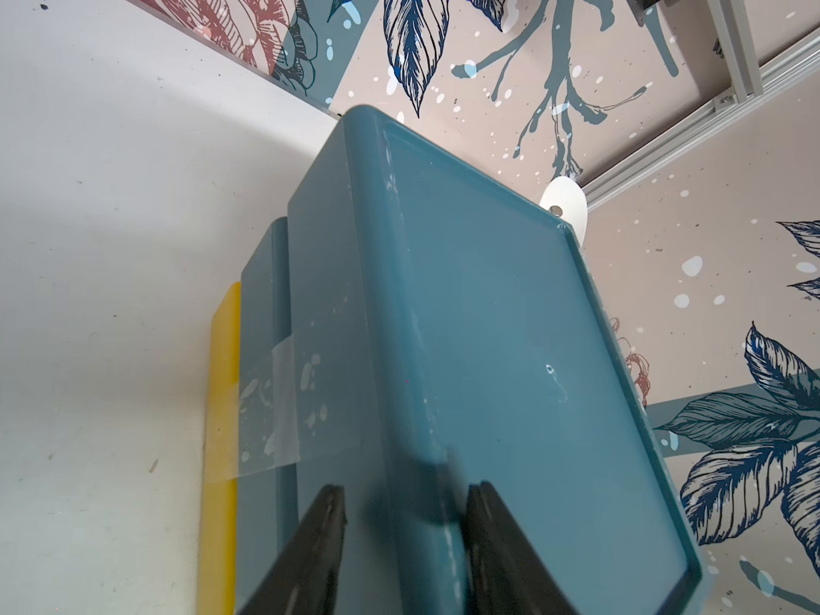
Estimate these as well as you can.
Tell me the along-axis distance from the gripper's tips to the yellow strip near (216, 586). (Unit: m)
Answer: 0.041 m
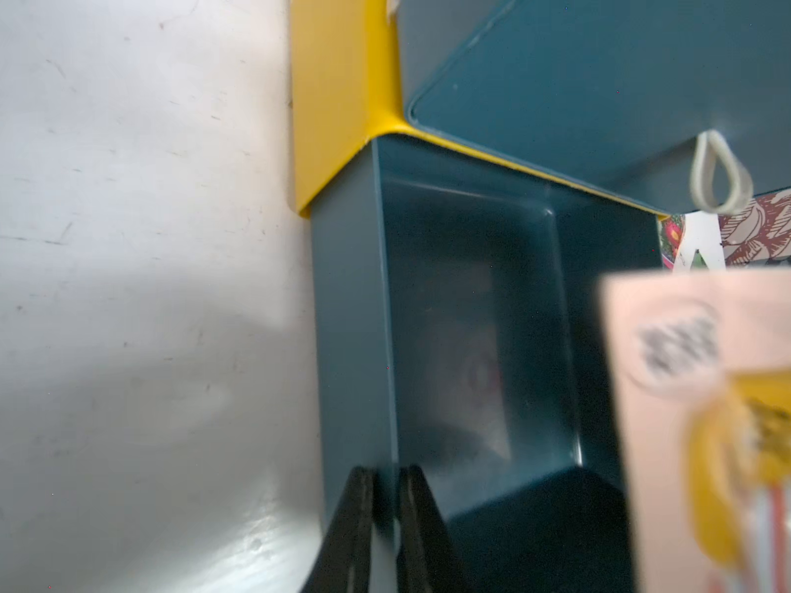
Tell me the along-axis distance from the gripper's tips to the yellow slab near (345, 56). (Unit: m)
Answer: 0.045 m
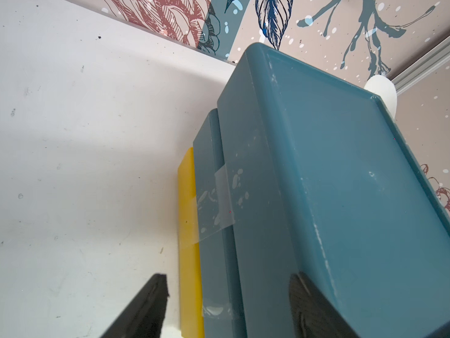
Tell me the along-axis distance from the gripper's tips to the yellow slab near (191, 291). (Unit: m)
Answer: 0.081 m
